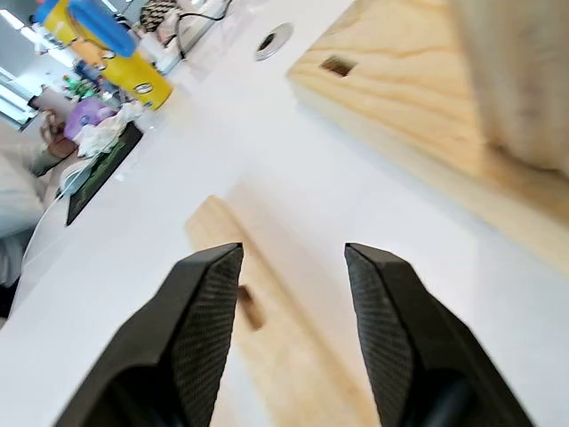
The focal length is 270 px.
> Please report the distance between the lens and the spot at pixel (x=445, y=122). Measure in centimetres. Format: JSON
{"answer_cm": 11.4}
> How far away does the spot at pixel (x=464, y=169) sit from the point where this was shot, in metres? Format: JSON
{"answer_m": 0.103}
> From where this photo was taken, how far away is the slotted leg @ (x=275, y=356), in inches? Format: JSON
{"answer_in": 4.5}
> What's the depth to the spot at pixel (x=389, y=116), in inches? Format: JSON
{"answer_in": 5.2}
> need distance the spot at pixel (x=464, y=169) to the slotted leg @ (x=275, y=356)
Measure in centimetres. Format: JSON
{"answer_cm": 10.7}
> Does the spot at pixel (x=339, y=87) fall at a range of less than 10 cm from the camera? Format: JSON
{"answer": false}
